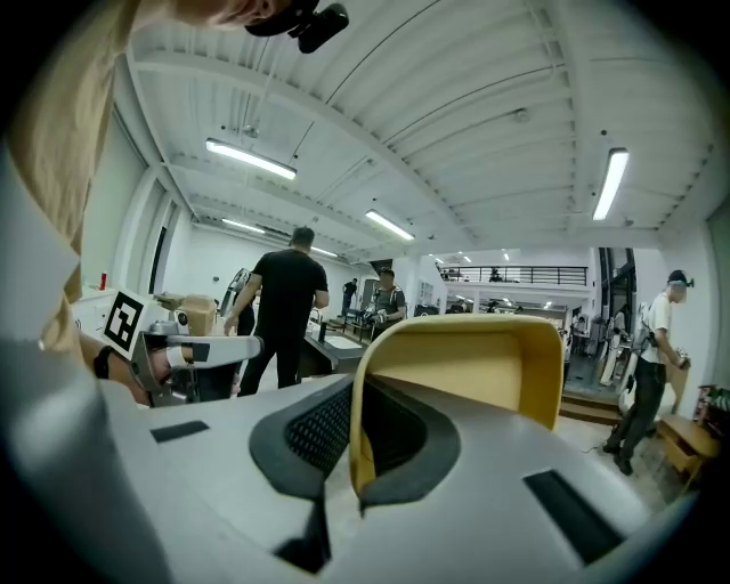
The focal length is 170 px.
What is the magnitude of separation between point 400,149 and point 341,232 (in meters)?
3.068

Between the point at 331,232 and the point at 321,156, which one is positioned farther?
the point at 331,232

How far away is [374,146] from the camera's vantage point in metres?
1.510

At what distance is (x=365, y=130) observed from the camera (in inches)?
55.78

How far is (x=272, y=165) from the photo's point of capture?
1675mm

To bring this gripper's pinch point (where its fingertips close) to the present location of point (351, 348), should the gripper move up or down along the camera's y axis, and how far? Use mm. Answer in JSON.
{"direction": "down", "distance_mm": 465}

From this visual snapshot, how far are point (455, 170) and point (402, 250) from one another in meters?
3.035

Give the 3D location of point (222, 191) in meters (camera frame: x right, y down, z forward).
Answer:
(-2.945, -2.066, 2.696)

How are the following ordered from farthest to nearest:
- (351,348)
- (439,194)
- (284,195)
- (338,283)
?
(338,283) → (284,195) → (439,194) → (351,348)

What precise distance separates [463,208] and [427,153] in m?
1.257

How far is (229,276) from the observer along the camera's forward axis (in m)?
4.759

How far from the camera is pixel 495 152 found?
1.253 m

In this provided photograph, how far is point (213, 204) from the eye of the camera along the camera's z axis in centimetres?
308.4

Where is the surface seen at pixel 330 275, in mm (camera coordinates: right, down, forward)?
(-1114, -477, 5534)

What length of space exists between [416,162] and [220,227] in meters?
5.643

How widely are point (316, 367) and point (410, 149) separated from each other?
8.732ft

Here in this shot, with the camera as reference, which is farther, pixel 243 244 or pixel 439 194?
pixel 243 244

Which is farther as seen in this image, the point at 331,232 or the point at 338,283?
the point at 338,283

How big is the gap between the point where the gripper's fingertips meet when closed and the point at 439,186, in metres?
2.696

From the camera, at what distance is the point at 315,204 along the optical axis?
3.107 metres

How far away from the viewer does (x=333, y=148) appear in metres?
1.730

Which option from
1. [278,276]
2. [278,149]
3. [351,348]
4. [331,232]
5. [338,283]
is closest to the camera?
[278,276]

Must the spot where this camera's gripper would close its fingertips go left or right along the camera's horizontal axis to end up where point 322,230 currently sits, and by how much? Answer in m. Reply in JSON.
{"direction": "left", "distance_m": 1.167}

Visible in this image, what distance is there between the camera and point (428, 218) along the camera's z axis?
3031 millimetres

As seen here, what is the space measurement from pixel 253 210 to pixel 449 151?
425.5cm

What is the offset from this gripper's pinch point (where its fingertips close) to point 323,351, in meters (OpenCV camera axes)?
(-0.336, 0.464, 1.269)

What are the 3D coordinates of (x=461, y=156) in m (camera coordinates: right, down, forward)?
(1.078, -1.485, 1.486)
